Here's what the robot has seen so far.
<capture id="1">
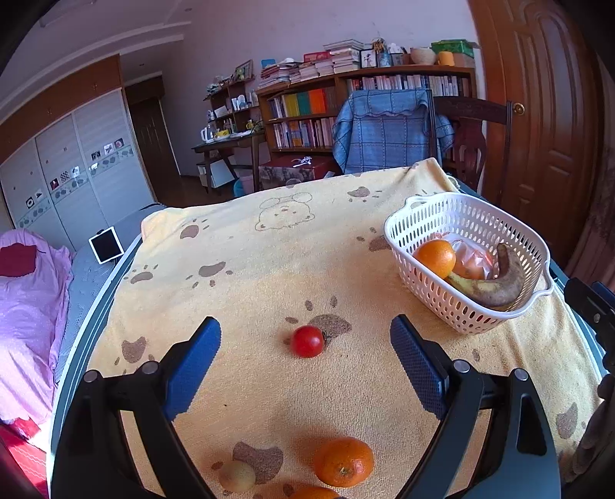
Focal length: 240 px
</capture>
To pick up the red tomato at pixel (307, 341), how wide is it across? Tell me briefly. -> 0.031 m
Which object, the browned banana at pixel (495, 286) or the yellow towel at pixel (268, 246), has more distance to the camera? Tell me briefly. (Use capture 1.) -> The yellow towel.
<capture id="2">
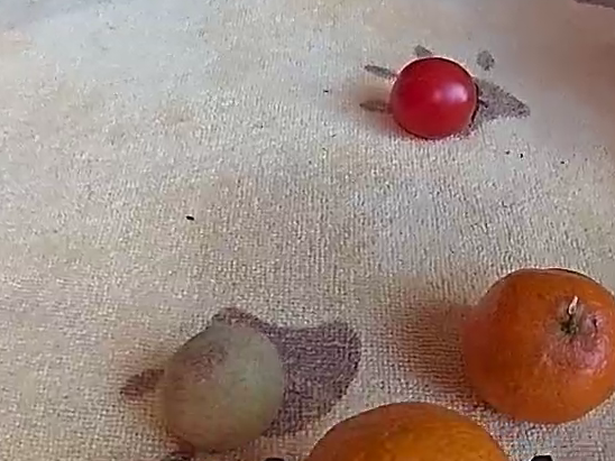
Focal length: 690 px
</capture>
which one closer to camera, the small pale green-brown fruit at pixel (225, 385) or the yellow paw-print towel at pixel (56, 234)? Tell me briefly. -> That's the small pale green-brown fruit.
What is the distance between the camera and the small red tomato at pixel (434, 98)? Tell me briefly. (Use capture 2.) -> I'd say 0.232 m.
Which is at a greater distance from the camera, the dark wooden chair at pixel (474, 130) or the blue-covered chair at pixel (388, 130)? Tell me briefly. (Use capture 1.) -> The blue-covered chair is more distant.
